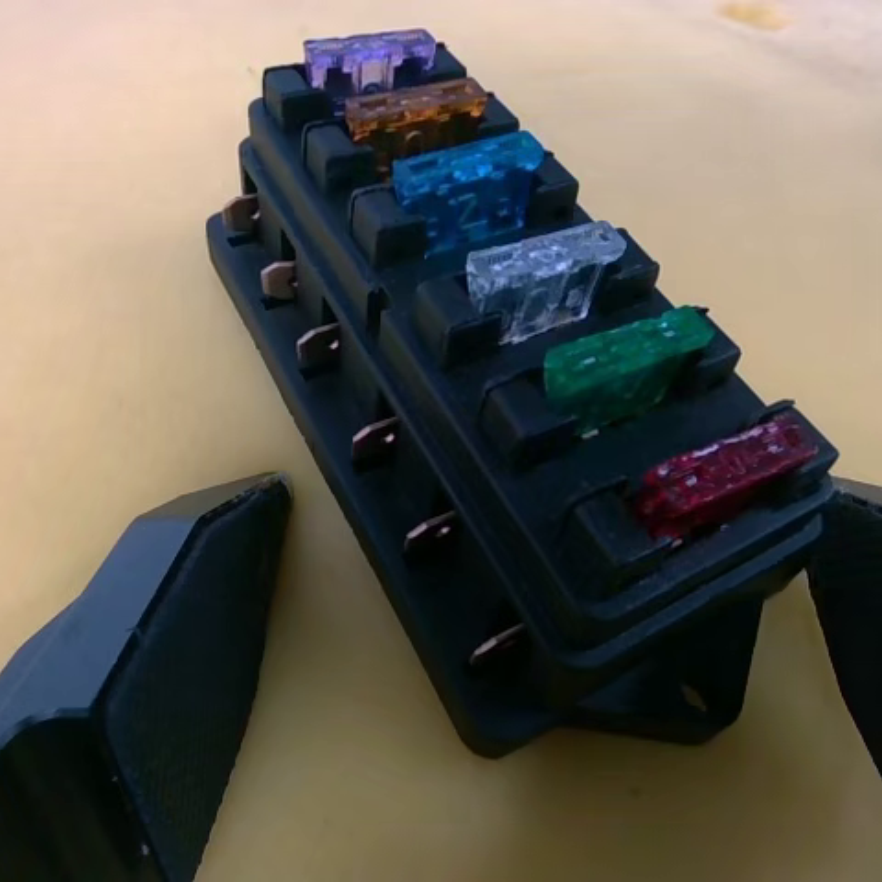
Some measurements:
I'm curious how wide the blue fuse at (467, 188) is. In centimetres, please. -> 1.2 cm
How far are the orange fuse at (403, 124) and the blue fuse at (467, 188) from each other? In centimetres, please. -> 1.7 cm
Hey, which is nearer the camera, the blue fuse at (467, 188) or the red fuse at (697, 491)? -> the red fuse
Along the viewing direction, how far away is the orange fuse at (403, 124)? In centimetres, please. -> 10.0 cm
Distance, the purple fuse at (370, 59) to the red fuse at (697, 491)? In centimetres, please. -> 8.1 cm
